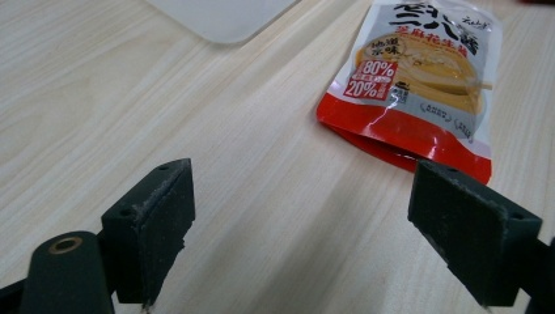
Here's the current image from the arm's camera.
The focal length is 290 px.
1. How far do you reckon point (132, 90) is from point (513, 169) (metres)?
0.218 metres
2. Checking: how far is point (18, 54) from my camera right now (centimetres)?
16.6 centimetres
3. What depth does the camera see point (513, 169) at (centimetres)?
15.7 centimetres
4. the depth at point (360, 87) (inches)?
6.3 inches
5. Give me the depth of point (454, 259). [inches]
3.0 inches
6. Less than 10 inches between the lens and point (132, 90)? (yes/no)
yes
